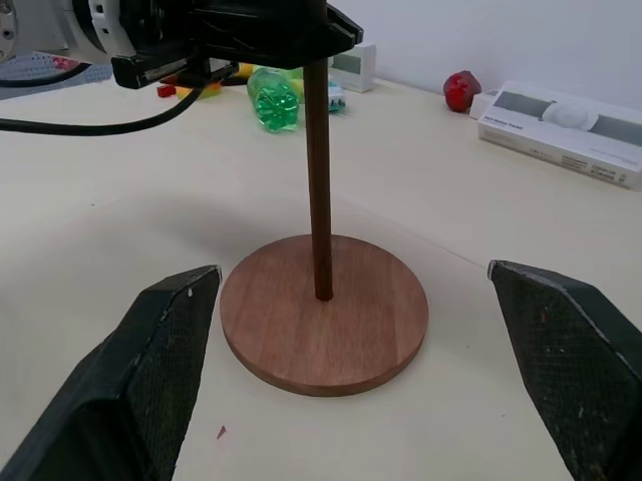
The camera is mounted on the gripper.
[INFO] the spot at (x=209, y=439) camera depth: 0.200 m
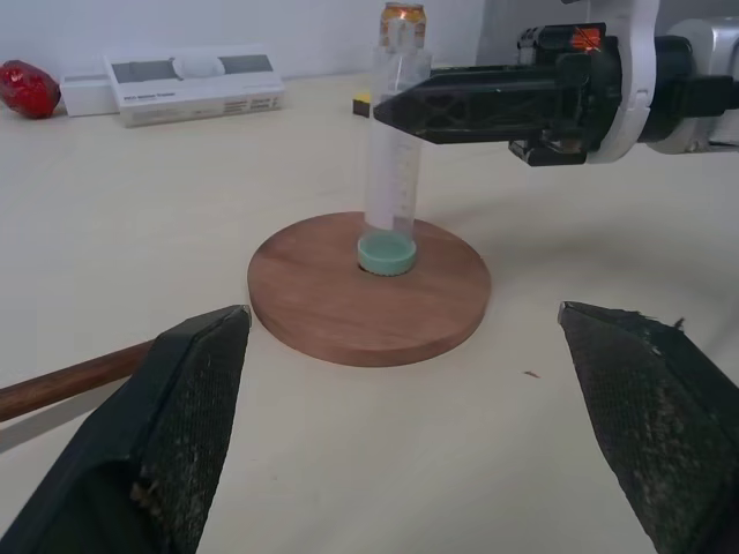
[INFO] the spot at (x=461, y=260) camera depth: 0.275 m
